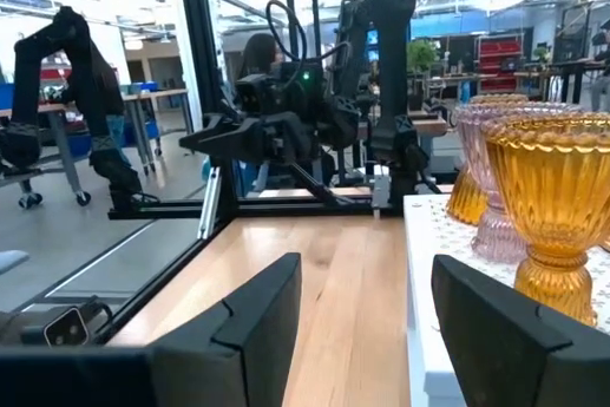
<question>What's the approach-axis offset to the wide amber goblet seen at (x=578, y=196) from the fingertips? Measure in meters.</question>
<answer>~0.036 meters</answer>
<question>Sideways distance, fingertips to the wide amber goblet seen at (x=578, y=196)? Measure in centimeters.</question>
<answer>Right 7.9 centimeters</answer>
